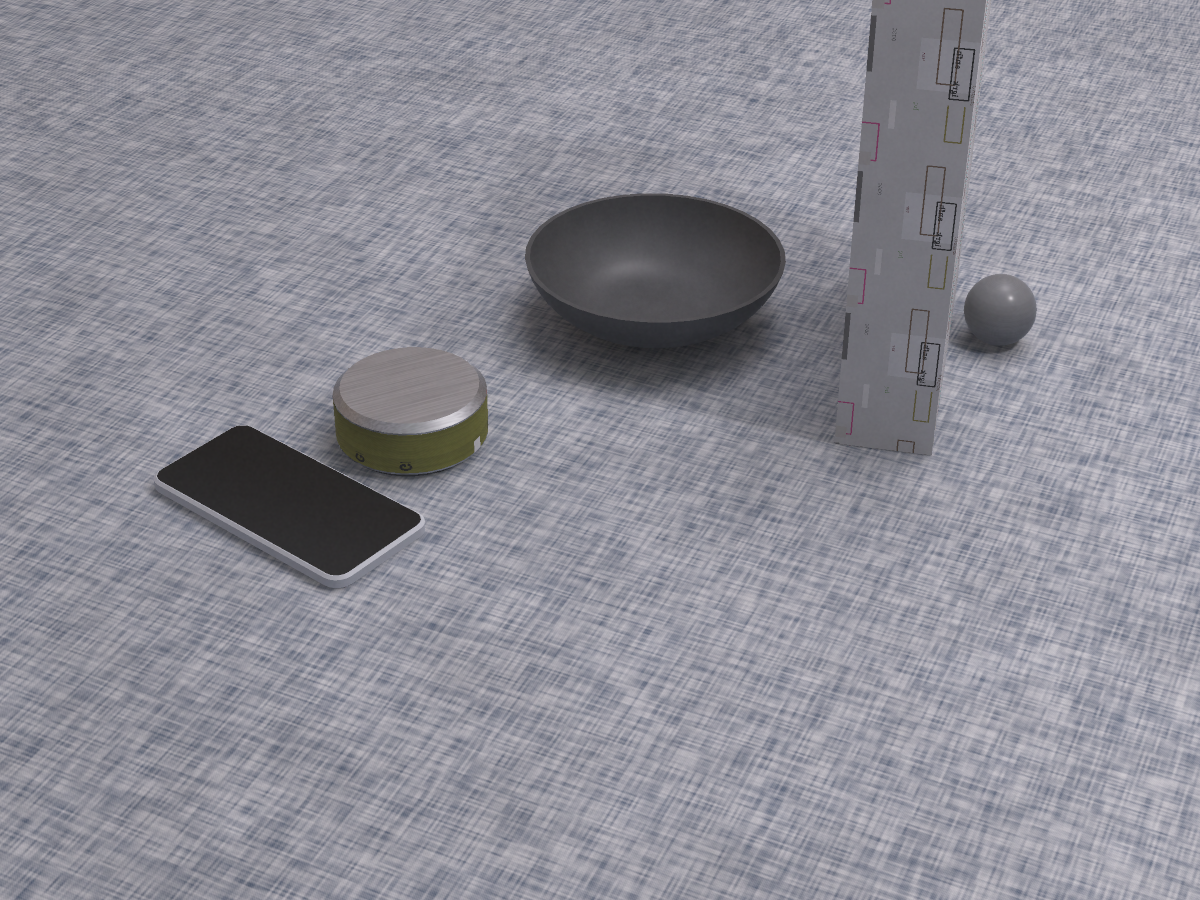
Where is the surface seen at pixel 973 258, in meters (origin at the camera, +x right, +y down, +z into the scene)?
(0.241, -0.123, 1.308)

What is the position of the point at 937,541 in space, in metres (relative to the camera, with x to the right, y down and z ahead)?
(0.177, 0.048, 1.063)

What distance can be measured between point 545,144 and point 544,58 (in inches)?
5.76

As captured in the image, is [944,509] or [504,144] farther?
[504,144]

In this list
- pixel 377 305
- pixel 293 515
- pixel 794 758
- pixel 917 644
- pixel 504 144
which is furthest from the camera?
pixel 504 144

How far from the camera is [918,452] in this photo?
1127 mm

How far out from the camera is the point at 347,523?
106.0cm

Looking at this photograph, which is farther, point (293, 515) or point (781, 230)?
point (781, 230)

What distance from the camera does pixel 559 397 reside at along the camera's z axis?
3.850 ft

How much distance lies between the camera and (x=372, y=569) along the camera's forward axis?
1039 millimetres

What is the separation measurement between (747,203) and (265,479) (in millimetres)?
433

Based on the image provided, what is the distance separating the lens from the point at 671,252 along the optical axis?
4.220ft

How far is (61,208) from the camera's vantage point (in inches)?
53.47

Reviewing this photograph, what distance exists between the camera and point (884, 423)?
3.677ft

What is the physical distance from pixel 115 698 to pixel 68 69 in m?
0.727

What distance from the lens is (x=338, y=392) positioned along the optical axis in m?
1.115

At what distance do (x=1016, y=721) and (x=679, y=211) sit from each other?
461mm
